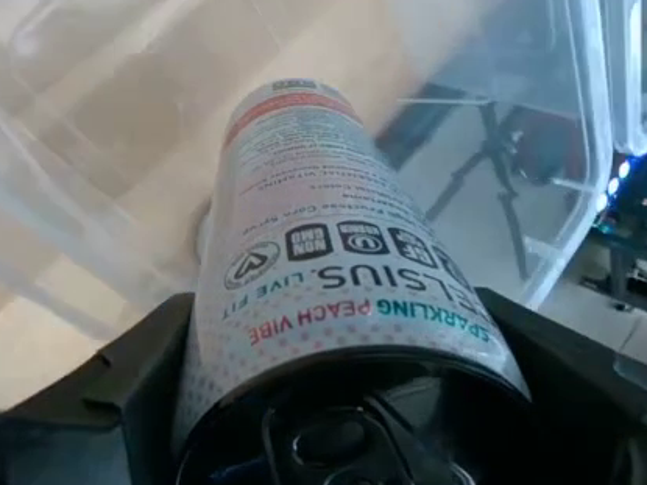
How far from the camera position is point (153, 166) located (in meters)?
0.250

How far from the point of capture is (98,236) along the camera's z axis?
0.242m

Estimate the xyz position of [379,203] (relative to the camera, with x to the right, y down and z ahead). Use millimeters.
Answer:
(11, -8, 101)

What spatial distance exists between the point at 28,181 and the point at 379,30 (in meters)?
0.227

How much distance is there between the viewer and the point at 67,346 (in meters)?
0.249

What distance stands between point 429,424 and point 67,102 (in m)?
0.208

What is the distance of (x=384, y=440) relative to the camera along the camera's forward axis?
70mm

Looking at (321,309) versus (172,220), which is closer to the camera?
(321,309)

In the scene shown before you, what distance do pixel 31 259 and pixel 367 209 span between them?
0.192 meters

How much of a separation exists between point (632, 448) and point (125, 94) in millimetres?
230

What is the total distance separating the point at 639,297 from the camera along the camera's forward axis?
3.170 m

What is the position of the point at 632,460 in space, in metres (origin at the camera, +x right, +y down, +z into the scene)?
(0.037, 0.026, 0.064)

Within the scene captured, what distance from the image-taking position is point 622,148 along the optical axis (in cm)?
28.0

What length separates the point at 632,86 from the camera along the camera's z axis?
24.5cm

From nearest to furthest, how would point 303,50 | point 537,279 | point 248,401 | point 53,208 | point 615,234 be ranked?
point 248,401, point 53,208, point 537,279, point 303,50, point 615,234

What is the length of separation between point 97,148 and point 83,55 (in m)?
0.041

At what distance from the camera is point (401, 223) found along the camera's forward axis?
9.7cm

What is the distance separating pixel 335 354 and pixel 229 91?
22.6 centimetres

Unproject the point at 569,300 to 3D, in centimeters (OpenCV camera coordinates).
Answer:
(145.4, 34.0, 312.4)

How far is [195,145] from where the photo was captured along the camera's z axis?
0.263 metres

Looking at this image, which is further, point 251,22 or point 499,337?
point 251,22

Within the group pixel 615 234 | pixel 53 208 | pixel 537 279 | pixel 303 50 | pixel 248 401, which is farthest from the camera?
pixel 615 234
